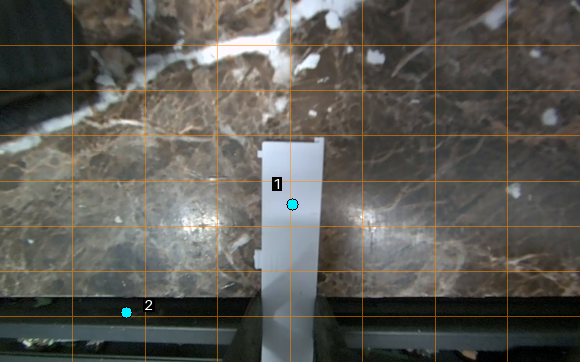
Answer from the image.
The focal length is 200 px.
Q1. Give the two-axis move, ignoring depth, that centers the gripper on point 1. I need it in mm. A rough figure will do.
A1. Right by 1 mm, up by 44 mm.

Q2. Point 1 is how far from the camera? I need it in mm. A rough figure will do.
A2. Around 84 mm.

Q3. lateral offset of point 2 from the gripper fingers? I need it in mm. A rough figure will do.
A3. Left by 82 mm.

